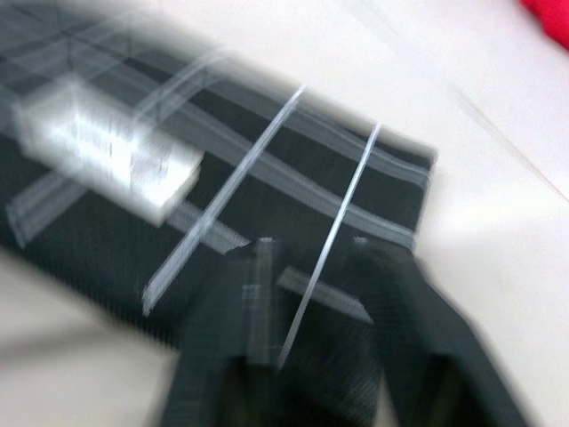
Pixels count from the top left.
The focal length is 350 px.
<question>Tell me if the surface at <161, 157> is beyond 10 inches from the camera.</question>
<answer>No</answer>
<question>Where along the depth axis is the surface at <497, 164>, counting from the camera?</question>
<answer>7.5 inches</answer>
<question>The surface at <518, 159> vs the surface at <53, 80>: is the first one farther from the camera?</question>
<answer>Yes</answer>
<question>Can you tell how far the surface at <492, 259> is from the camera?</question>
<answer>5.8 inches</answer>
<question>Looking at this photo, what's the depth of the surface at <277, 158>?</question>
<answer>5.7 inches</answer>
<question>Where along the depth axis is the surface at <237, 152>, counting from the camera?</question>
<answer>5.6 inches</answer>
